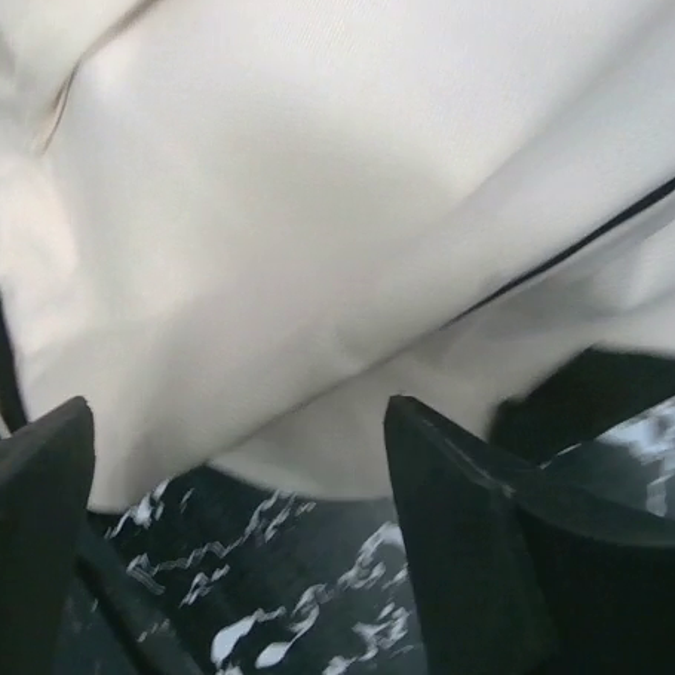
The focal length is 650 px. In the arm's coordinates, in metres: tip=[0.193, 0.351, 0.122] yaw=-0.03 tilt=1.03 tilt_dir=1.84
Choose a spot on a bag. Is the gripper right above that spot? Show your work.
Bag: at (356, 184)
Going straight down, the gripper lands at: (272, 398)
Gap right in the picture ≈ 0.026 m
Gap up in the picture ≈ 0.057 m
Picture right, in the arm's axes = (cos(yaw), sin(yaw)) = (cos(-0.03), sin(-0.03)) = (1.000, -0.030)
Picture up, in the arm's axes = (-sin(yaw), cos(yaw)) = (0.030, 1.000)
Move = gap right * picture right + gap up * picture up = 0.026 * (1.000, -0.030) + 0.057 * (0.030, 1.000) = (0.028, 0.056) m
New position = tip + move = (0.193, 0.351) + (0.028, 0.056) = (0.221, 0.407) m
Distance to move = sqrt(0.028^2 + 0.056^2) = 0.063 m
Lined up (within 0.02 m)? 0.063 >= 0.02, so no
